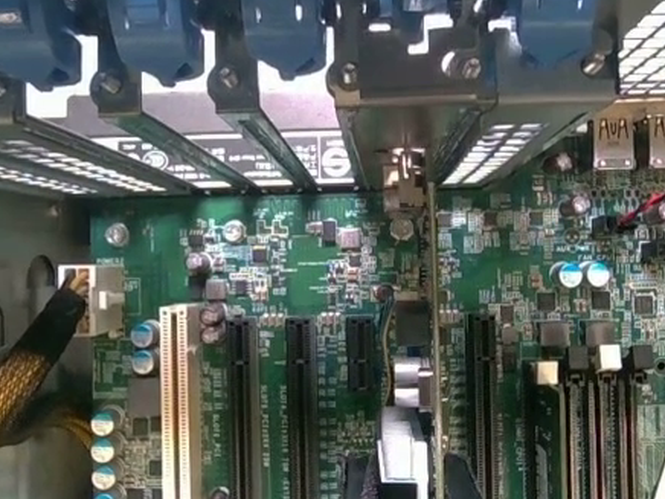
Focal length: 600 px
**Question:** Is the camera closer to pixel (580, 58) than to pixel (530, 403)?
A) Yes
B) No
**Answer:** A

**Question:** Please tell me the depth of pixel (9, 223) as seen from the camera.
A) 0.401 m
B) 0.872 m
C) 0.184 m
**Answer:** C

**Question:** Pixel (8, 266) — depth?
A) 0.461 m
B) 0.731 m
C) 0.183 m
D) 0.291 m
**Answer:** C

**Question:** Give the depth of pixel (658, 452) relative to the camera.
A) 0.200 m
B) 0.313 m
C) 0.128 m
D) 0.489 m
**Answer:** A

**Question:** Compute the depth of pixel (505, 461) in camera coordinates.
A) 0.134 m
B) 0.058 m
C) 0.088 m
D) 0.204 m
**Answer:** D

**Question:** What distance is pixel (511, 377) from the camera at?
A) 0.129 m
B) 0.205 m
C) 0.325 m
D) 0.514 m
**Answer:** B

